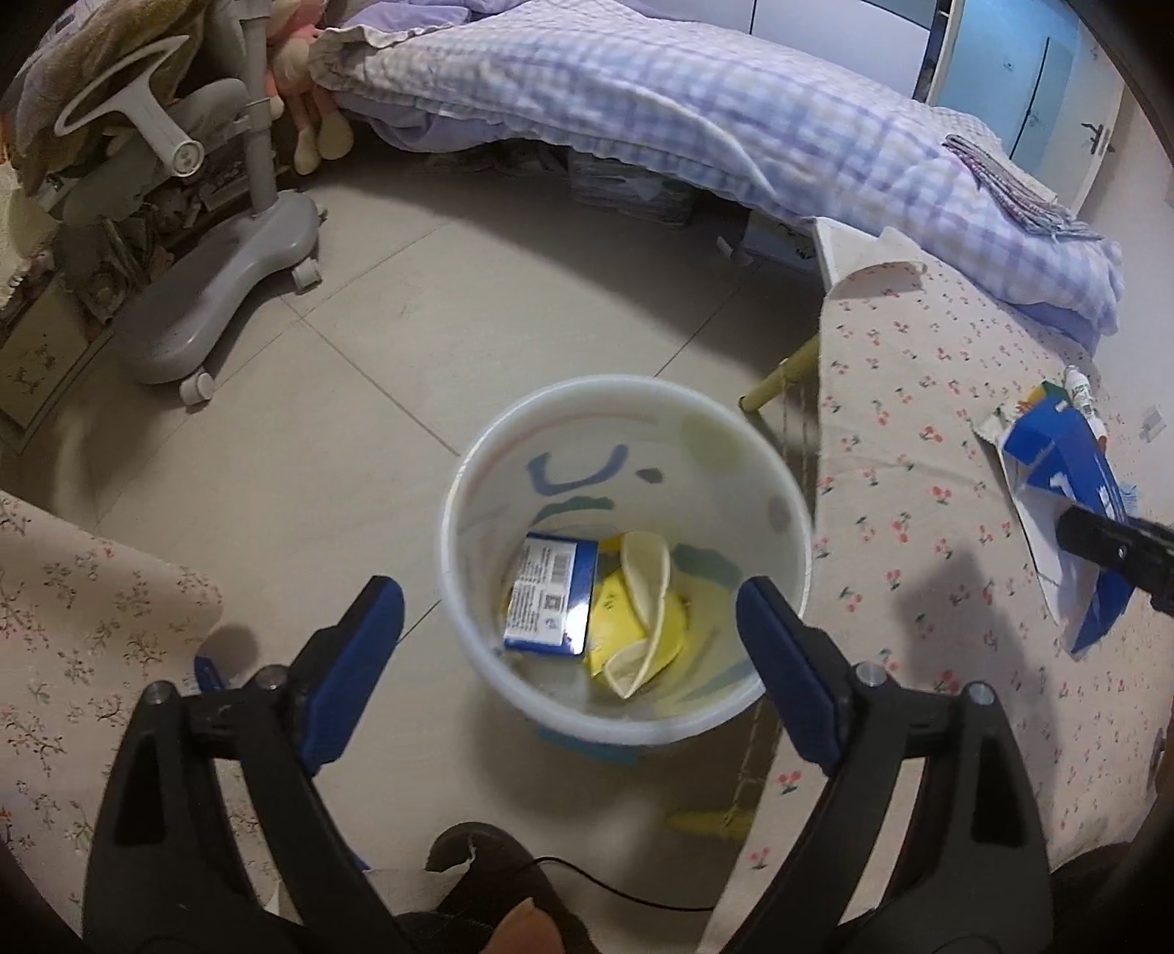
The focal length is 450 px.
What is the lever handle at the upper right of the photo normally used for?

It is normally used for opening and closing a door.

How far is the bed at pixel [698, 125] from me, looking through this camera? Answer in centimetres.

Approximately 45.4 centimeters

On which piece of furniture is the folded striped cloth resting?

On the bed.

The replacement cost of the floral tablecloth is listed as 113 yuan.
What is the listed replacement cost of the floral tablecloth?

113 yuan.

narrower than 3 centimeters, the small blue box at pixel [551, 601]?

No

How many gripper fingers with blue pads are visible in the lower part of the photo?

There are two gripper fingers with blue pads.

If you stretched a string from the small blue box at pixel [551, 601] straight to the bed at pixel [698, 125], how long would it be? Answer in centimetres.

Approximately 58.8 centimeters

